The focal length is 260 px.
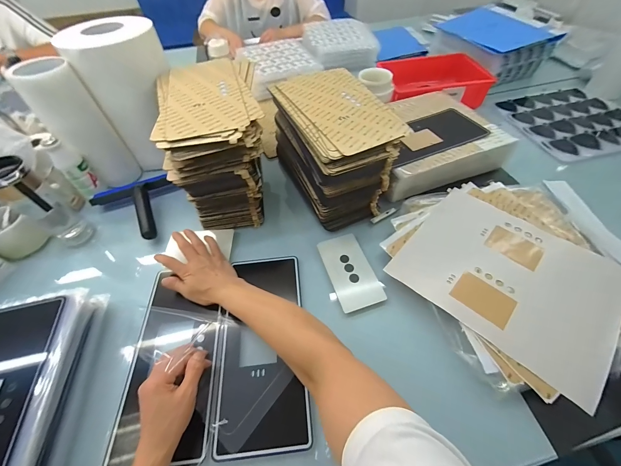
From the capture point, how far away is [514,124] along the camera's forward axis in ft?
2.414

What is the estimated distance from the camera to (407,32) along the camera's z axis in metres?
1.170

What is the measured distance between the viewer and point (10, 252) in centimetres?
52.7

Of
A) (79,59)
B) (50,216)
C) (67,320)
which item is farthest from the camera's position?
(50,216)

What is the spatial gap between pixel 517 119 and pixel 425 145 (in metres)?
0.400

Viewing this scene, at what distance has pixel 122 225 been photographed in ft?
2.168

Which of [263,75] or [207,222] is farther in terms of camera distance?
[263,75]

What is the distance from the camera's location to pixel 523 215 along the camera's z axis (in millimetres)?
512

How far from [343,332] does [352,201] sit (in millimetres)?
244

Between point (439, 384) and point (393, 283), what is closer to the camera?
point (439, 384)

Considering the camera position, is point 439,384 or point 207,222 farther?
point 207,222

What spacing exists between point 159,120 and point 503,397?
0.649 meters

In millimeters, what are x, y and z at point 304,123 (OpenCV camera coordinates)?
(-11, -195, 466)

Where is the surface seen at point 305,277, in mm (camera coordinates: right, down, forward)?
(-9, 81, 478)

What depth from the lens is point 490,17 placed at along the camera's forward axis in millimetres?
860

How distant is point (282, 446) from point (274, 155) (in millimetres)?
604

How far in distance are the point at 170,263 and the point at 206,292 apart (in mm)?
92

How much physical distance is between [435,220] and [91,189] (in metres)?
0.755

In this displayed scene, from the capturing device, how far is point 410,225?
51.0 centimetres

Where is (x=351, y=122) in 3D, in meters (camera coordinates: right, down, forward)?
(0.072, -0.193, 0.459)

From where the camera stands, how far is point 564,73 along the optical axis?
0.925m

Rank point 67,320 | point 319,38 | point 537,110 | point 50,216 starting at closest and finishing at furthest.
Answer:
point 67,320
point 50,216
point 537,110
point 319,38

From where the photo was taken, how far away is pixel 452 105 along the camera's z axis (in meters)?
0.663
